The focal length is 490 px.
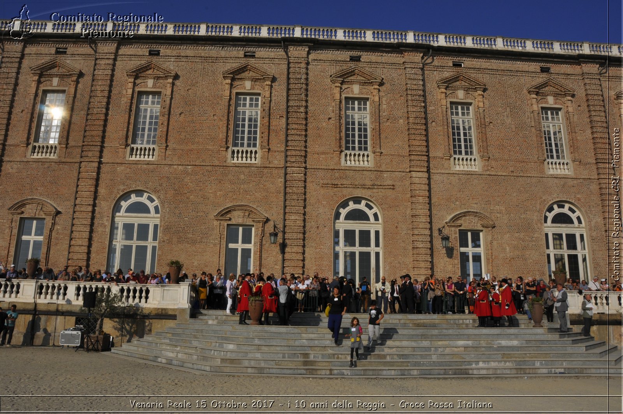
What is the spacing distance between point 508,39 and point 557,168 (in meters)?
6.36

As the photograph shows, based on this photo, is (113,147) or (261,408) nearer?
(261,408)

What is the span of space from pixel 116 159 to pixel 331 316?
1252 cm

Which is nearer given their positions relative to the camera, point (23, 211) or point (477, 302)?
point (477, 302)

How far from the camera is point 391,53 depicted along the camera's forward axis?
21984 millimetres

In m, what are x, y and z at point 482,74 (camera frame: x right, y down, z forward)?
(7.73, -6.00, 22.06)

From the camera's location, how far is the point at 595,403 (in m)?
8.94

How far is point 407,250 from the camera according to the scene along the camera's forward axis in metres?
19.6

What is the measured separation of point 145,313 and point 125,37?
12851 mm

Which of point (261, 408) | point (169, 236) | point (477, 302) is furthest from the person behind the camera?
point (169, 236)

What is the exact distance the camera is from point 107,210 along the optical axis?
19.6 meters

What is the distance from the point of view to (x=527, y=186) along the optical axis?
815 inches

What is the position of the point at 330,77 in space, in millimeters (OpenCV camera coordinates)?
(832, -5710, 21500)

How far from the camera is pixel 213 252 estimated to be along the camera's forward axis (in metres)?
19.3

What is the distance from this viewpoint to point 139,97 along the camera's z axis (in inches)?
844

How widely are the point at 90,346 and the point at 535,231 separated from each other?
1711 centimetres

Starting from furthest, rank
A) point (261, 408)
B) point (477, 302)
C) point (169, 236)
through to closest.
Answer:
point (169, 236) → point (477, 302) → point (261, 408)

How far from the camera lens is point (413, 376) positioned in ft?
37.6

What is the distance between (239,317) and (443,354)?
19.2ft

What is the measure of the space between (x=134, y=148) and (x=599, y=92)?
20749mm

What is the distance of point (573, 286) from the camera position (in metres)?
17.1

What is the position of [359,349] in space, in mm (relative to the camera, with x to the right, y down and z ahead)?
(1221, 3619, 12398)

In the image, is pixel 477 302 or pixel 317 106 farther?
pixel 317 106
